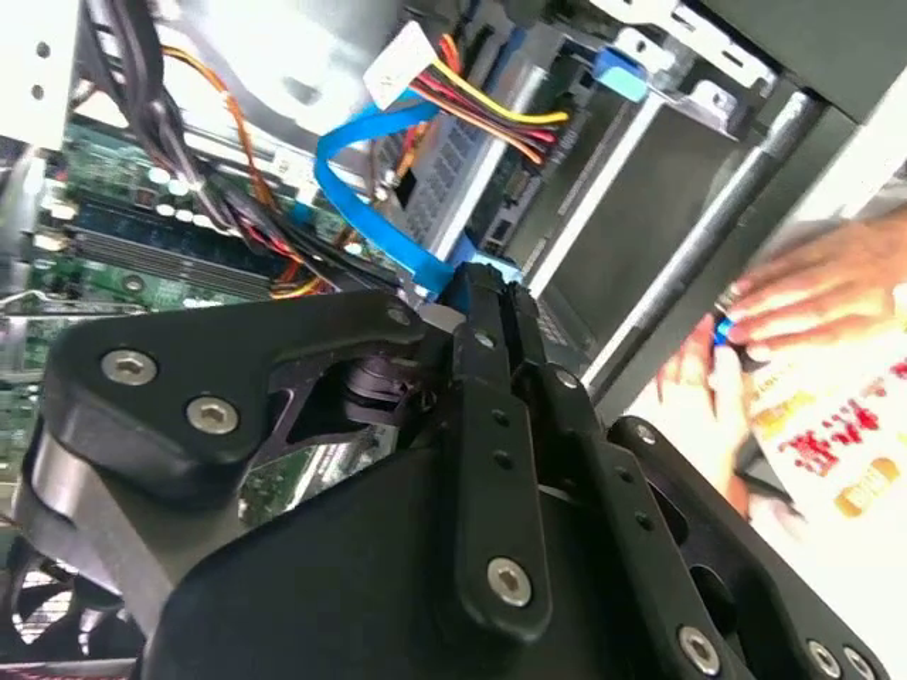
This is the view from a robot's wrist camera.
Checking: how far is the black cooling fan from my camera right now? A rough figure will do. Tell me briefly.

Estimated at 0.30 metres.

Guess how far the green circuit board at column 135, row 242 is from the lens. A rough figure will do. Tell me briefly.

It's roughly 0.28 metres from the lens.

